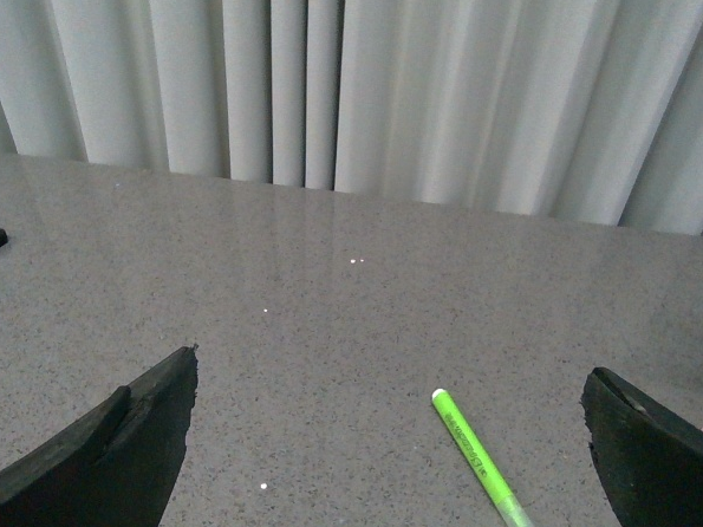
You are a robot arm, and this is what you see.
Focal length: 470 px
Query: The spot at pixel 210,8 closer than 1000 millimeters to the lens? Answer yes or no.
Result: yes
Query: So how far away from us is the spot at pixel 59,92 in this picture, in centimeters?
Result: Roughly 72.8 centimeters from the viewpoint.
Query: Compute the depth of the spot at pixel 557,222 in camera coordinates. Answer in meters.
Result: The spot at pixel 557,222 sits about 0.683 meters away.
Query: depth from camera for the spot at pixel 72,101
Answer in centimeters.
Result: Its depth is about 73.8 centimeters.
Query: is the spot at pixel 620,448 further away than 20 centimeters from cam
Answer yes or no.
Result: no
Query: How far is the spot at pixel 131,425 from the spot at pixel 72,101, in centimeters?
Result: Straight line: 82.9 centimeters.
